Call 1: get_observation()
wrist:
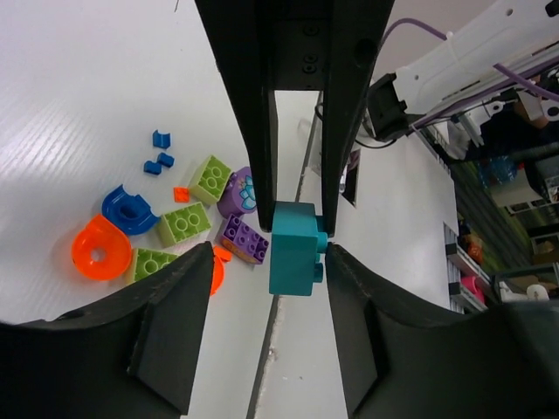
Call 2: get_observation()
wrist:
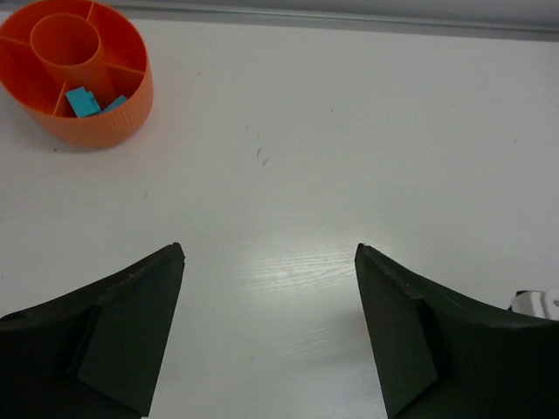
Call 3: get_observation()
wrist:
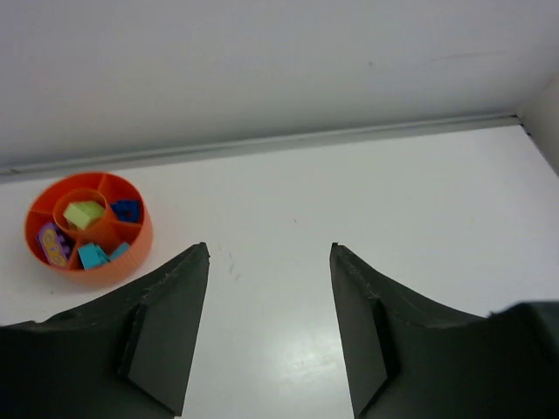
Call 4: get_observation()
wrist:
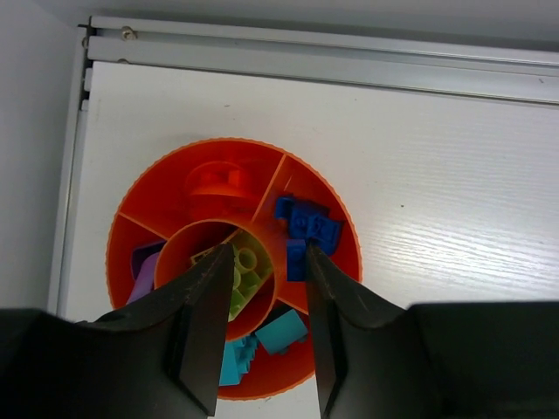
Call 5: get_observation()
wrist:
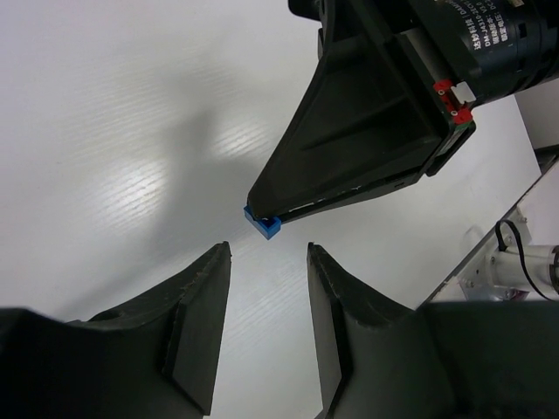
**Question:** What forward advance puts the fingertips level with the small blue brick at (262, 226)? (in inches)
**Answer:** 0.4

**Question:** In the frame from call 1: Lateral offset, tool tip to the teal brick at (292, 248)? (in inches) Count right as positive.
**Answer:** 0.4

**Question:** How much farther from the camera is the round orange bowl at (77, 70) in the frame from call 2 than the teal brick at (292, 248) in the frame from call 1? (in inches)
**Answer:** 7.9

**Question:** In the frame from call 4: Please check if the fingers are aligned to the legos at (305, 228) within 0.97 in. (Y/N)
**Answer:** N

